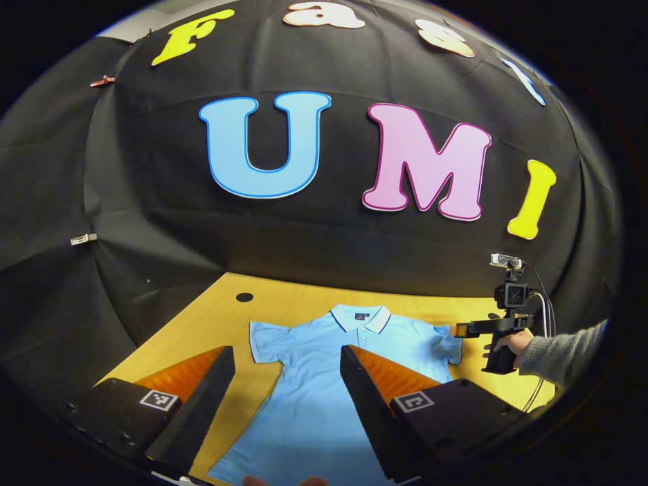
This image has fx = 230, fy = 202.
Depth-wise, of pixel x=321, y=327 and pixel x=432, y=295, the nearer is pixel x=321, y=327.
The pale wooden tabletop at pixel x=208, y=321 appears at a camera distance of 463mm.
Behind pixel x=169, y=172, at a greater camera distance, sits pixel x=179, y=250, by 134mm.
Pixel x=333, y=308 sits 596mm from the camera.
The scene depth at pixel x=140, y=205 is 528mm.
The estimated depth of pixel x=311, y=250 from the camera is 612mm.
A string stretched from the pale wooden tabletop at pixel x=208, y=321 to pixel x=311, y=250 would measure 352mm.
